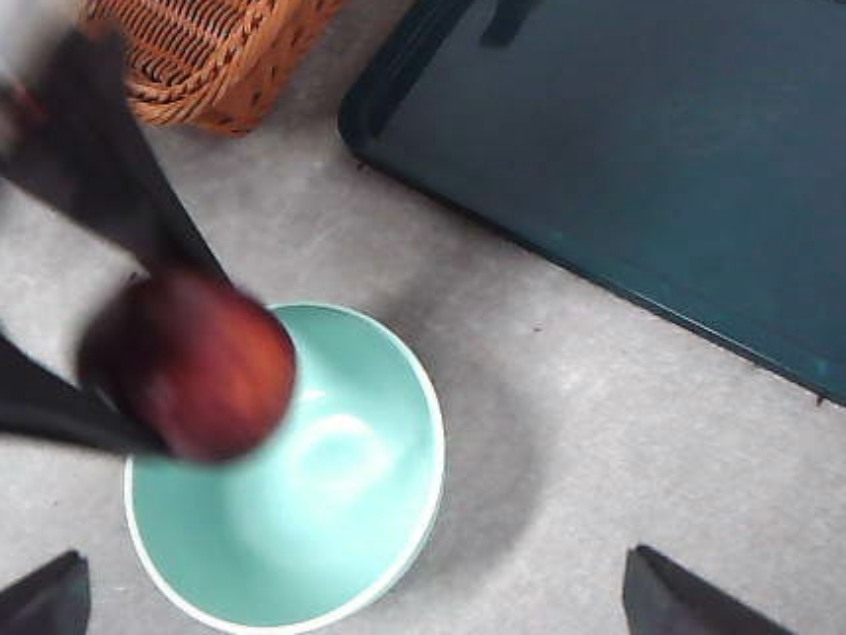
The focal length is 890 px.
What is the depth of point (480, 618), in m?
0.33
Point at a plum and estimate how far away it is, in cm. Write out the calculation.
Pixel: (190, 363)
Edge pixels: (119, 296), (275, 429)
Size in pixels = √((275 − 119)² + (429 − 296)²) = 205 px
Physical size ≈ 5.4 cm
Depth = focal length × physical size ÷ size in pixels = 890 × 5.4 ÷ 205 = 23.4 cm
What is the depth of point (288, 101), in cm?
43.9
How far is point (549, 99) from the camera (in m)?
0.39
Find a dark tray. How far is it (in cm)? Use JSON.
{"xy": [677, 150], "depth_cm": 36.2}
